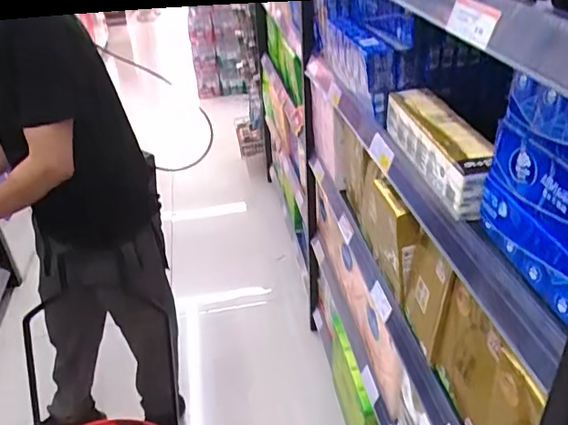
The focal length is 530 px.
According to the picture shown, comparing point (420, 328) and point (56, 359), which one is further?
point (56, 359)

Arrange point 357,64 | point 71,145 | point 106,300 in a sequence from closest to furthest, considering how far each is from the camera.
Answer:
point 71,145
point 357,64
point 106,300

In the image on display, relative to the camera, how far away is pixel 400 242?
934 mm

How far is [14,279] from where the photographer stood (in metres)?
1.95

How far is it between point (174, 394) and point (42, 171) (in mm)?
887

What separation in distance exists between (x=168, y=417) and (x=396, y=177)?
1143 millimetres

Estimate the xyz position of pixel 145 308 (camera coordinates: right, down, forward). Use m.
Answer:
(-0.350, 0.244, 1.344)

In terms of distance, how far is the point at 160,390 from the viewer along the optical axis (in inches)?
62.07

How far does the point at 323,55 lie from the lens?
1.38 meters

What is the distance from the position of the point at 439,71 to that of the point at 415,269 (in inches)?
14.35

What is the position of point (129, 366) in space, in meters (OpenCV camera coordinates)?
(-0.442, 0.440, 1.517)

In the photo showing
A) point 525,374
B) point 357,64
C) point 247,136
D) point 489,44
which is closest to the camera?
point 489,44

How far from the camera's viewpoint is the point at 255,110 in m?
2.92

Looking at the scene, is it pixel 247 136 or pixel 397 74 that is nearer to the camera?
pixel 397 74

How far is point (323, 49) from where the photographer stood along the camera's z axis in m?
1.37

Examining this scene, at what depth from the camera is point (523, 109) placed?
23.49 inches

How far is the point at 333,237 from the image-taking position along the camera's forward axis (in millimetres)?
1534

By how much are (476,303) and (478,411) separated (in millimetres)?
153

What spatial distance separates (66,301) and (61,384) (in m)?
0.38

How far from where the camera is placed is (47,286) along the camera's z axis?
1.31 meters

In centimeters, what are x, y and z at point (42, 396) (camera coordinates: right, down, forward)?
(-73.0, 55.6, 160.3)

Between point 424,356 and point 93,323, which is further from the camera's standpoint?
point 93,323

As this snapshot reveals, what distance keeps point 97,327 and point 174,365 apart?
24.2 centimetres
